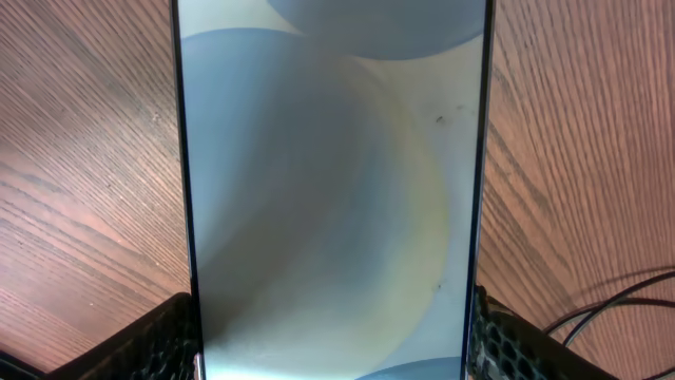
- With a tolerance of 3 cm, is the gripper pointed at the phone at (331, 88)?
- No.
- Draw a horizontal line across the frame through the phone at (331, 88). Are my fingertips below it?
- Yes.
